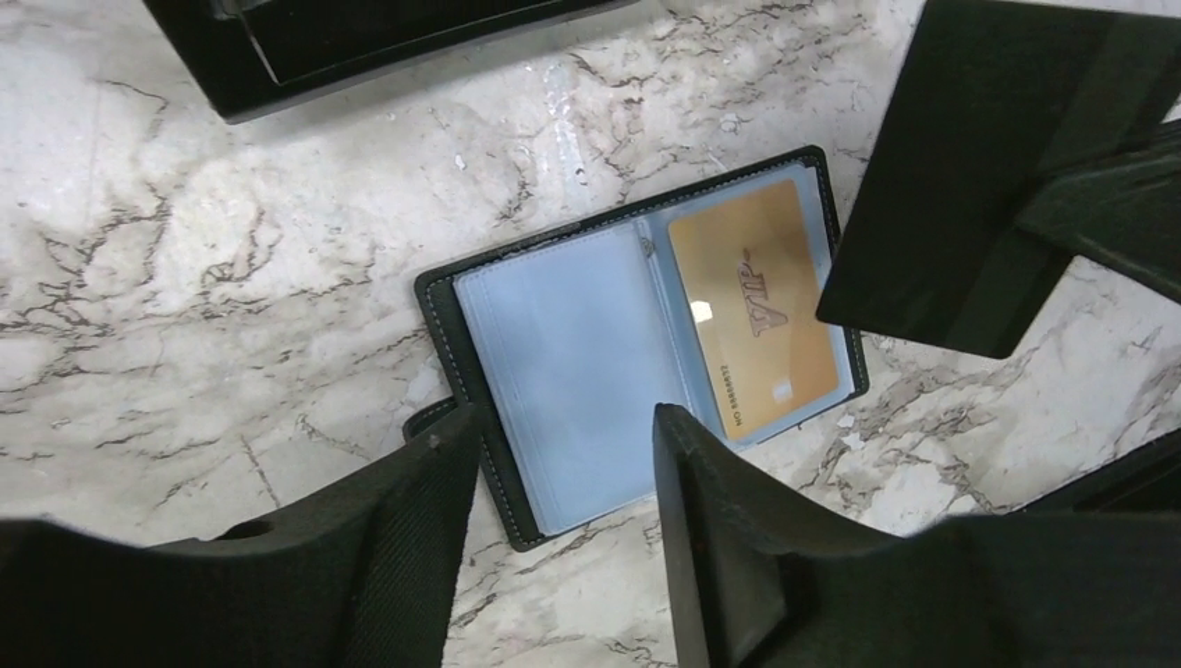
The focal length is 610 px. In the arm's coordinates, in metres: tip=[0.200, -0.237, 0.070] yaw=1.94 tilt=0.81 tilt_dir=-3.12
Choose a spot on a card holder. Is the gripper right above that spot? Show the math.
Card holder: at (575, 341)
Spot straight below the gripper: (518, 379)
Offset right in the picture ≈ 0.019 m
Offset up in the picture ≈ 0.011 m
Picture right, in the arm's axes = (cos(yaw), sin(yaw)) = (cos(1.94), sin(1.94)) = (-0.361, 0.933)
Picture up, in the arm's axes = (-sin(yaw), cos(yaw)) = (-0.933, -0.361)
Move = offset right × picture right + offset up × picture up = 0.019 × (-0.361, 0.933) + 0.011 × (-0.933, -0.361) = (-0.017, 0.014) m
Target = tip + move = (0.200, -0.237) + (-0.017, 0.014) = (0.183, -0.223) m
Length of the move = √((-0.017)² + 0.014²) = 0.022 m
Lined up (within 0.02 m)? 0.022 ≥ 0.02, so no
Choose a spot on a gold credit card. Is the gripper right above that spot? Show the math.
Gold credit card: at (740, 242)
Spot straight below the gripper: (518, 379)
Offset right in the picture ≈ 0.079 m
Offset up in the picture ≈ 0.044 m
Picture right, in the arm's axes = (cos(yaw), sin(yaw)) = (cos(1.94), sin(1.94)) = (-0.361, 0.933)
Picture up, in the arm's axes = (-sin(yaw), cos(yaw)) = (-0.933, -0.361)
Move = offset right × picture right + offset up × picture up = 0.079 × (-0.361, 0.933) + 0.044 × (-0.933, -0.361) = (-0.070, 0.058) m
Target = tip + move = (0.200, -0.237) + (-0.070, 0.058) = (0.130, -0.179) m
Length of the move = √((-0.070)² + 0.058²) = 0.091 m
Lined up (within 0.02 m)? 0.091 ≥ 0.02, so no
